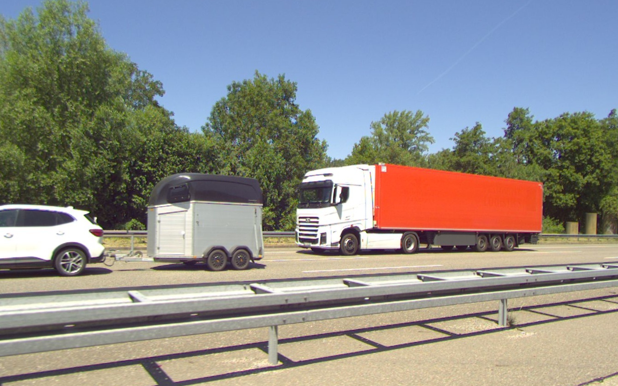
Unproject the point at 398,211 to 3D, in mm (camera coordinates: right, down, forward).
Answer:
(4165, 858, 22089)

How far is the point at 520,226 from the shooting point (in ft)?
93.0

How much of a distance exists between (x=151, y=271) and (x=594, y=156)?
179 ft

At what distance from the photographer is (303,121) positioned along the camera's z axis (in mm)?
34393

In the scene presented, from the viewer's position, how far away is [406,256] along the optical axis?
726 inches

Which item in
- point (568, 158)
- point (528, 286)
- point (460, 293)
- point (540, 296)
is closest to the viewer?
point (460, 293)

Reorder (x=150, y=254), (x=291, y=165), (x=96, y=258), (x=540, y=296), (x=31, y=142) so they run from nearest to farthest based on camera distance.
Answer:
(x=540, y=296) → (x=96, y=258) → (x=150, y=254) → (x=31, y=142) → (x=291, y=165)

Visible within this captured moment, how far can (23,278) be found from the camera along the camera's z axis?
30.3 feet

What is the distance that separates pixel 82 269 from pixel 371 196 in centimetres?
1344

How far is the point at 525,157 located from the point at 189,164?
4342 centimetres

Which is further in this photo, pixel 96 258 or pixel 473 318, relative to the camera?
pixel 96 258

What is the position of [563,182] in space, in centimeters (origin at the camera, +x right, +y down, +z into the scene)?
(2673, -90, 5137)

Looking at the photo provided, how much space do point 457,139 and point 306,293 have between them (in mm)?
52183

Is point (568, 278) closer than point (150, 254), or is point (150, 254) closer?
point (568, 278)

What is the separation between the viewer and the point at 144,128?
24.5m

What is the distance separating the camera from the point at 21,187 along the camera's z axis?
68.2ft

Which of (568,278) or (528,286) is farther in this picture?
(568,278)

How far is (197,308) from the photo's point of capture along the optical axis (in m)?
3.73

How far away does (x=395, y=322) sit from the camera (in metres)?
6.49

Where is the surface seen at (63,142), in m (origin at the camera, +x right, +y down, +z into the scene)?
(-12.34, -2.45, 21.84)

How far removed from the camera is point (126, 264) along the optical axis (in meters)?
12.4

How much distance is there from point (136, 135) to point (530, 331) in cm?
2155

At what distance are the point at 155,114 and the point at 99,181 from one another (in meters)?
5.36
